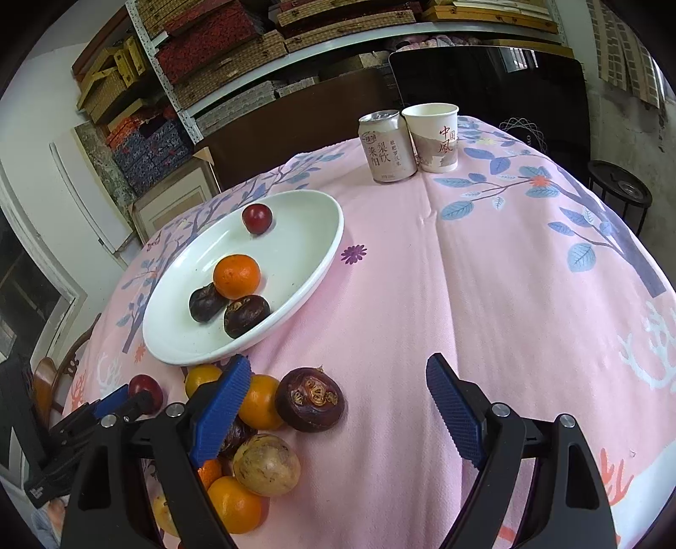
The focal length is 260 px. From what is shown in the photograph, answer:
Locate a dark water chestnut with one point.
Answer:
(311, 399)

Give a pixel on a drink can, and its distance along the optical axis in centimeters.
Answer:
[387,146], 28.2 centimeters

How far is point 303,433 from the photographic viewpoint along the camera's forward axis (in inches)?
5.86

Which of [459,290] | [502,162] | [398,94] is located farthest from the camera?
[398,94]

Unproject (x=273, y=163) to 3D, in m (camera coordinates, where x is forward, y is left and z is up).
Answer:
(1.024, 0.291, 0.551)

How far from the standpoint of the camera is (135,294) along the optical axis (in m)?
0.388

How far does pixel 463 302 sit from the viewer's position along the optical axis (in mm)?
171

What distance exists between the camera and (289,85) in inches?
33.42

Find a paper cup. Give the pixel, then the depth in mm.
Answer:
(432, 137), 260 mm

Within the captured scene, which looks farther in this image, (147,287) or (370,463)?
(147,287)

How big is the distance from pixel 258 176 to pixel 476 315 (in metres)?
0.514

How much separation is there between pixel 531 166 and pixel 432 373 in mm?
296

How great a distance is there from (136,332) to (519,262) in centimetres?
47.8

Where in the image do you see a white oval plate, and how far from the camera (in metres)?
(295, 236), 0.296 metres

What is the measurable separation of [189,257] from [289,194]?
0.557 ft

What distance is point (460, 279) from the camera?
0.184 metres

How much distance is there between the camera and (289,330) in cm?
21.0

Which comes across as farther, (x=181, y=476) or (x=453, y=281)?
(x=453, y=281)

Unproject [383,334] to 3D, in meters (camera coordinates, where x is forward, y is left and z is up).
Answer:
(0.180, -0.031, -0.032)

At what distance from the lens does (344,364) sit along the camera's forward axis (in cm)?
17.5

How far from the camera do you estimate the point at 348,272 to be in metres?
0.234
